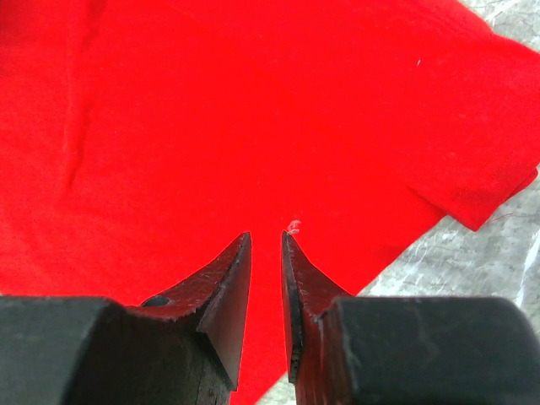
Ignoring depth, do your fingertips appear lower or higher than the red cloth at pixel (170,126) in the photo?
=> lower
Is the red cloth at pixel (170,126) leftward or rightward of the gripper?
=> left
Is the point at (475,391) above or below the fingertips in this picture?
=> below
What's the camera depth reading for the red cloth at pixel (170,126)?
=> about 230 millimeters
